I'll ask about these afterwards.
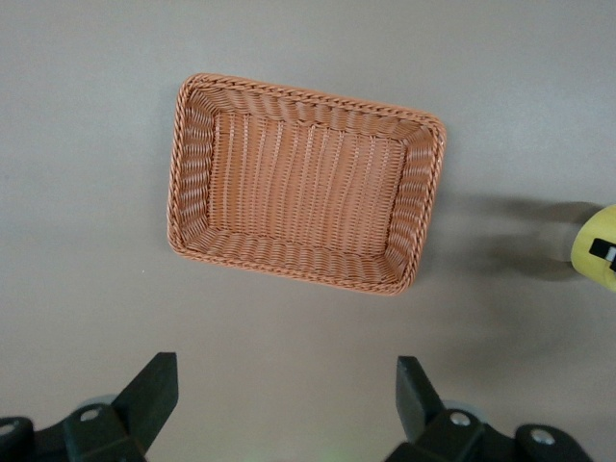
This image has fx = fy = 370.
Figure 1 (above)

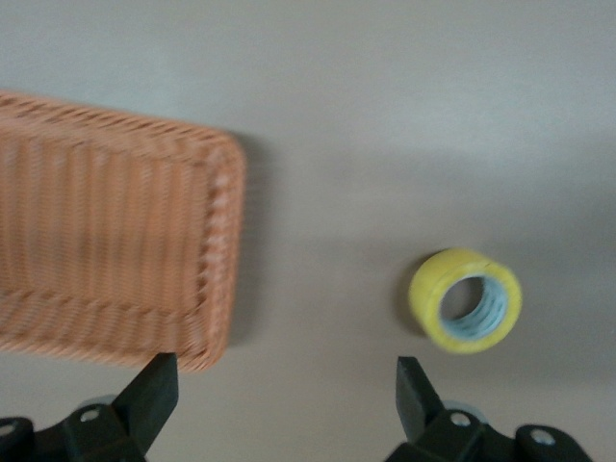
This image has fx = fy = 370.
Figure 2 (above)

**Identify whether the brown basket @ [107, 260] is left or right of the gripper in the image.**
left

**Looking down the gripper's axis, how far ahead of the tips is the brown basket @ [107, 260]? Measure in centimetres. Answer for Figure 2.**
approx. 24.3 centimetres

